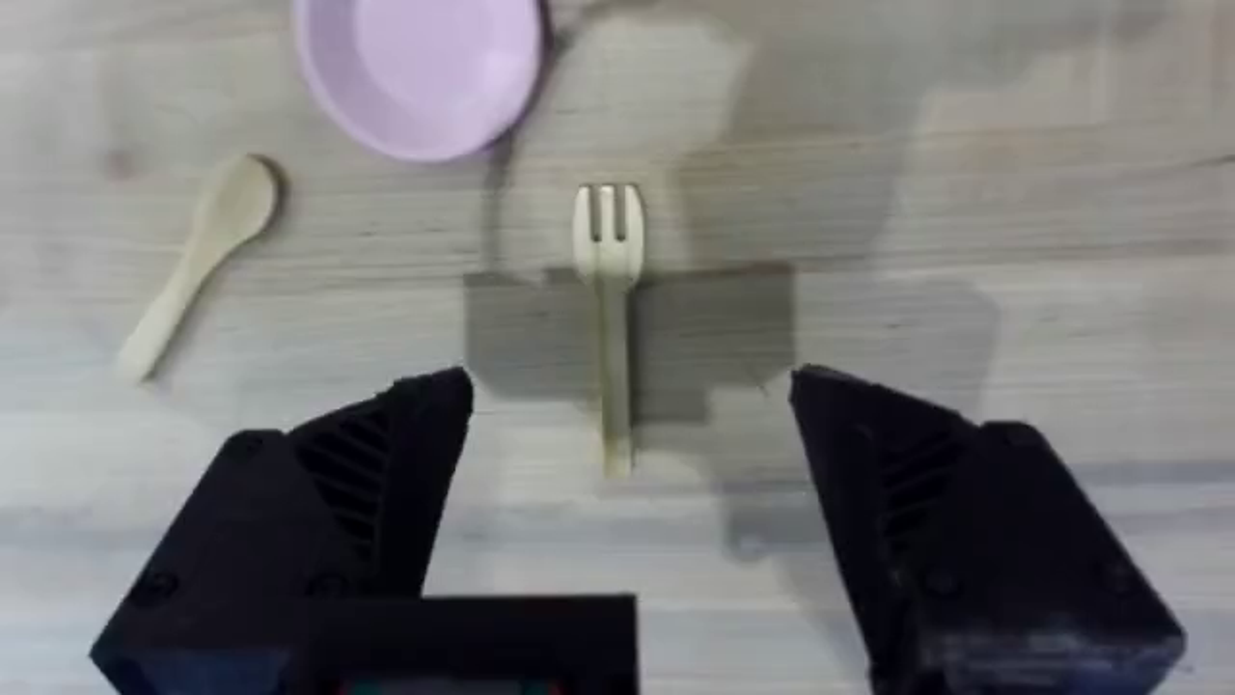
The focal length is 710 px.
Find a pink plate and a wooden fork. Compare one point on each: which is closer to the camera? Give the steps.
Pink plate: pixel (419, 70), depth ≈ 23.3 cm
Wooden fork: pixel (608, 307), depth ≈ 25.7 cm
Comparison: 23.3 < 25.7
Closer to the camera: pink plate
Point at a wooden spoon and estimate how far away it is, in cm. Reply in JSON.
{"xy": [193, 261], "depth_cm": 26.3}
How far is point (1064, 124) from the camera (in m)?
0.226
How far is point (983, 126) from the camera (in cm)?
22.9
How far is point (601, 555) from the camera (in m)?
0.295
